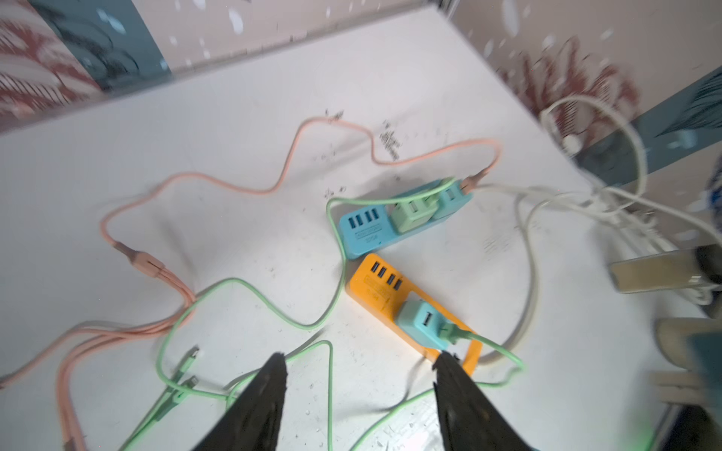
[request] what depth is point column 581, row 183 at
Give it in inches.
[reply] 17
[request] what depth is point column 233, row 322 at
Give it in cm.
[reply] 27
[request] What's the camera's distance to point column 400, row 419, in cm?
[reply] 27
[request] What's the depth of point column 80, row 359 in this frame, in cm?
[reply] 23
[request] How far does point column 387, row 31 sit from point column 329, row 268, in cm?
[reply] 43
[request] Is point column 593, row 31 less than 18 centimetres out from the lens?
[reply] No
